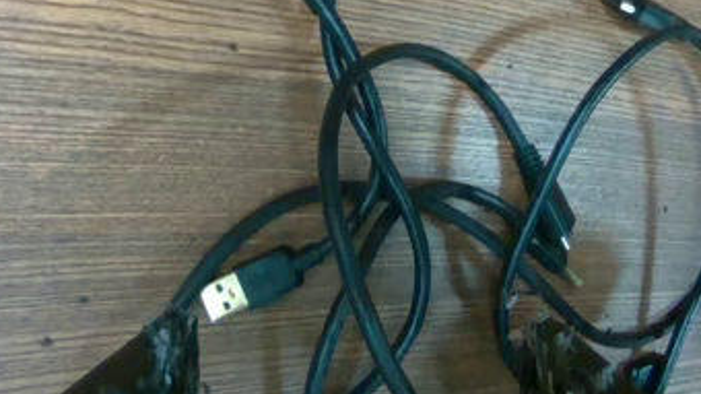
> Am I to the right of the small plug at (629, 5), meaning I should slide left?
no
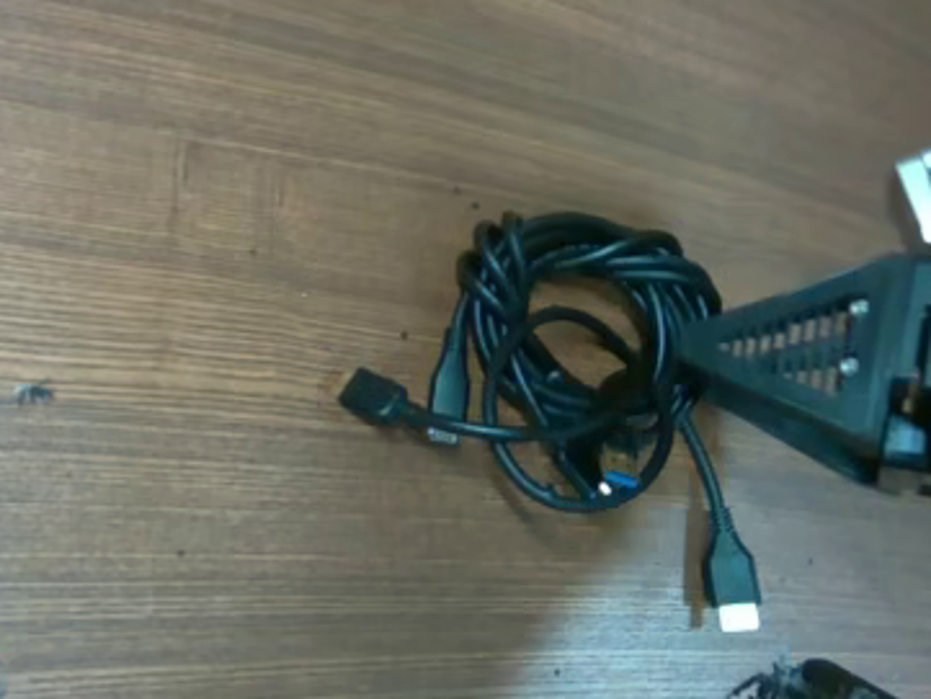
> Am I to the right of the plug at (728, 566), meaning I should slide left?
no
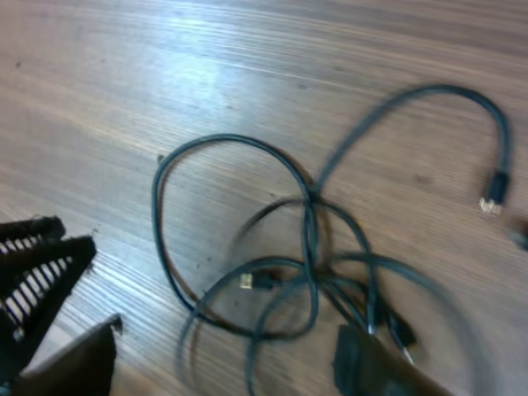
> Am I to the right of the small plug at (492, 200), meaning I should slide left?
no
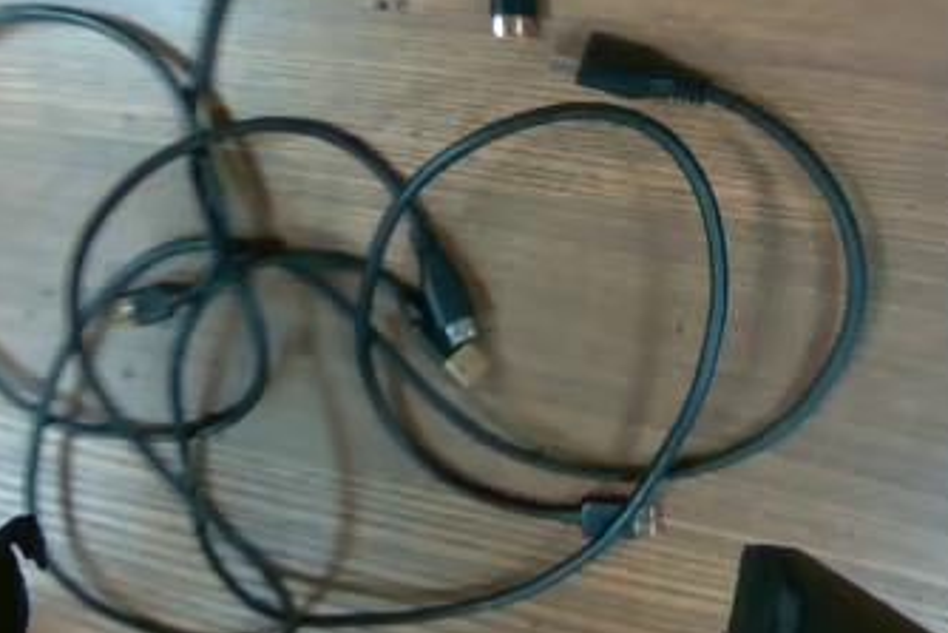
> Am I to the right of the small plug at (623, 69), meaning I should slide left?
no
